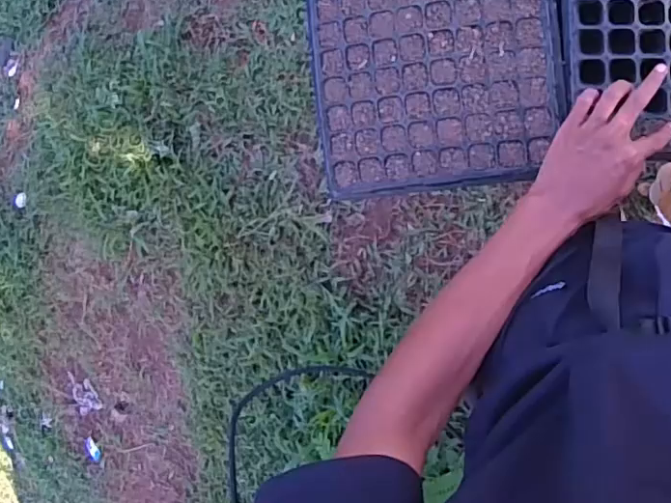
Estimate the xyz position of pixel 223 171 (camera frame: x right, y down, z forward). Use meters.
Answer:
(-0.323, -0.215, 1.636)

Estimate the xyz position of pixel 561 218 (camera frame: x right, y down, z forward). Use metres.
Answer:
(0.193, -0.029, 0.482)

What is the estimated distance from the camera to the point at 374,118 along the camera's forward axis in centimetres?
64.3

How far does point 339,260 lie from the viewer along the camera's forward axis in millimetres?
1593

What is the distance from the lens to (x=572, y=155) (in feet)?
1.62

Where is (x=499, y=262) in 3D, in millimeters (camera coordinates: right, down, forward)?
(130, 9, 459)

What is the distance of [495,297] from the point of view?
1.467 feet

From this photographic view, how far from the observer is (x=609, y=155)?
479 millimetres

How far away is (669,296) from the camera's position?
368 mm

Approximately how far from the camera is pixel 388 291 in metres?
1.52

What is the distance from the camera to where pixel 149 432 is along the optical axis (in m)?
2.11

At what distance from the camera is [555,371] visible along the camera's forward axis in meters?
0.35
